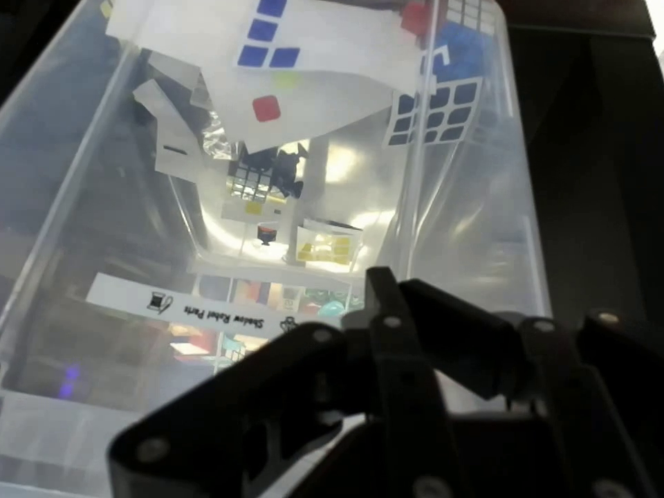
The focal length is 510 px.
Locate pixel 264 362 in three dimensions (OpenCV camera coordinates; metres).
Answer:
(-0.015, 0.024, 0.108)

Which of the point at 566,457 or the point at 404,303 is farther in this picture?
the point at 404,303

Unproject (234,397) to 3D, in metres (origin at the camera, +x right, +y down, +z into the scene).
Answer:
(-0.019, 0.028, 0.096)

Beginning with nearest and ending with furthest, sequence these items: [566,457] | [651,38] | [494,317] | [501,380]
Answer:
[566,457], [501,380], [494,317], [651,38]

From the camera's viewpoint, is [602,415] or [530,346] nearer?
[602,415]

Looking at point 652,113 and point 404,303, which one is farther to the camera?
point 652,113

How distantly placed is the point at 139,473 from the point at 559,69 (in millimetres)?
332

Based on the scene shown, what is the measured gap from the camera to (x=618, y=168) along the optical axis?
0.833ft

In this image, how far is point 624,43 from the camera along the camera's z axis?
0.302 meters

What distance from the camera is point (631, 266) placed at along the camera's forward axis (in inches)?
8.92

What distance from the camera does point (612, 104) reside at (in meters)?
0.277

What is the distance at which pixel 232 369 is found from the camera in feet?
0.347

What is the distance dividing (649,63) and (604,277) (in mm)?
136

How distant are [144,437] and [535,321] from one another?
0.315 feet

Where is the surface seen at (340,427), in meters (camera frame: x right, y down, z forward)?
(0.002, 0.045, 0.128)

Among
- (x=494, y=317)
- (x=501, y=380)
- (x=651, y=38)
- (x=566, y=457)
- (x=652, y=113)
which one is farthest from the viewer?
(x=651, y=38)

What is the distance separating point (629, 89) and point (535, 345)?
22.7 centimetres

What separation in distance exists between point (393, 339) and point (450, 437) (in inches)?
1.57

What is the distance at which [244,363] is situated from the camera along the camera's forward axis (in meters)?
0.108

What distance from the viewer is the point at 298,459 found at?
11.9 centimetres

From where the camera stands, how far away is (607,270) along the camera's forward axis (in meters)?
0.244

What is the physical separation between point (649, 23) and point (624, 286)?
180 millimetres

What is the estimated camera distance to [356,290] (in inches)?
12.82
